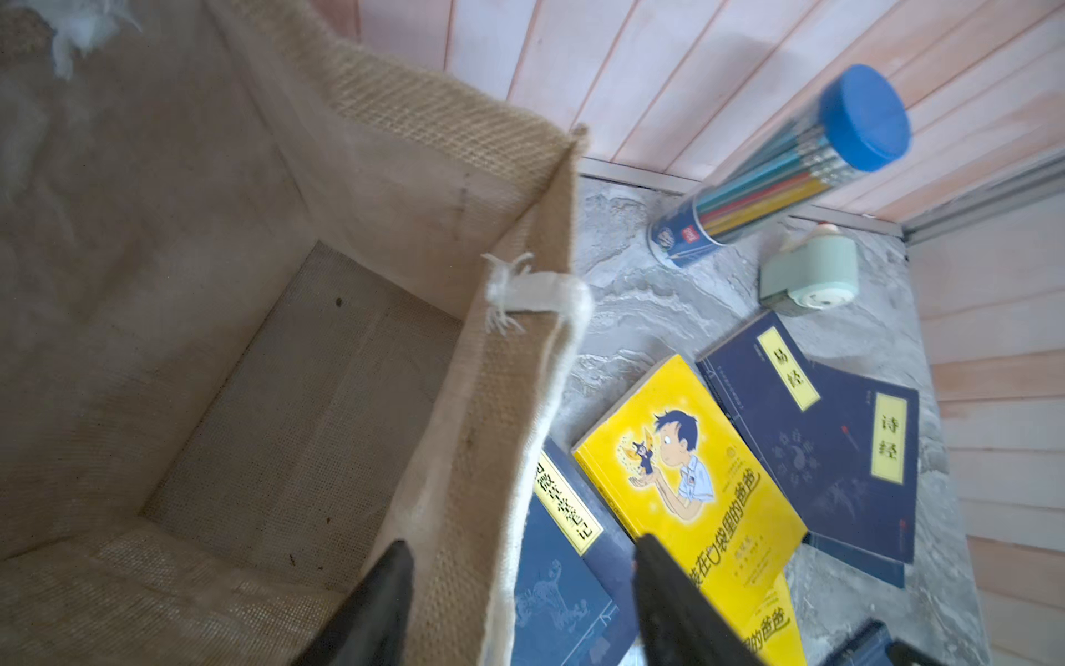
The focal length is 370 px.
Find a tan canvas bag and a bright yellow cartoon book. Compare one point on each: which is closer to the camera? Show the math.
Tan canvas bag: at (161, 500), depth ≈ 24.5 cm
Bright yellow cartoon book: at (685, 487), depth ≈ 35.5 cm
Depths: 24.5 < 35.5
Answer: tan canvas bag
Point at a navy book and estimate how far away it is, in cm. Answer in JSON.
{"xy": [574, 604], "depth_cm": 30.6}
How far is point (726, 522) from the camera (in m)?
0.357
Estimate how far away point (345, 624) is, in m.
0.065
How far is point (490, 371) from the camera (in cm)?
12.9
